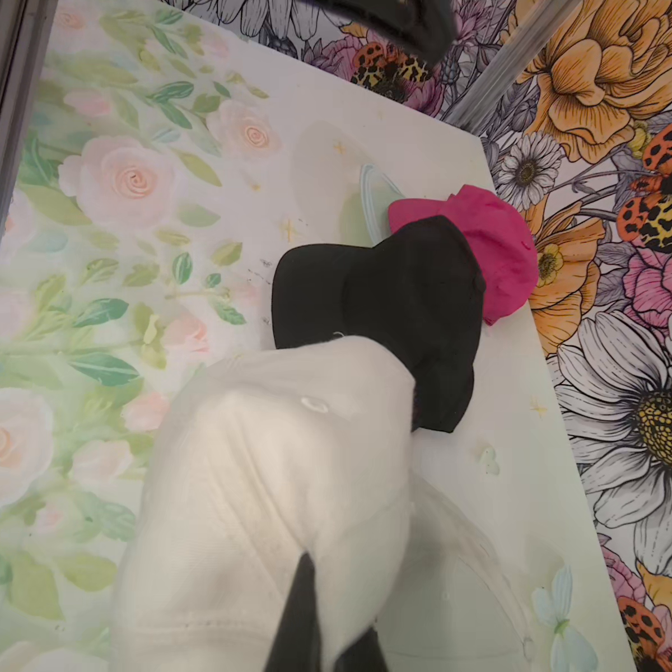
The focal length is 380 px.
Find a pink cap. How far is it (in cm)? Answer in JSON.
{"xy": [491, 222], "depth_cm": 51.0}
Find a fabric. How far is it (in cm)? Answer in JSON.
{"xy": [401, 292], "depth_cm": 35.3}
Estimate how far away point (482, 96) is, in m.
0.706
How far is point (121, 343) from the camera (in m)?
0.342
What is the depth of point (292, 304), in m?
0.391
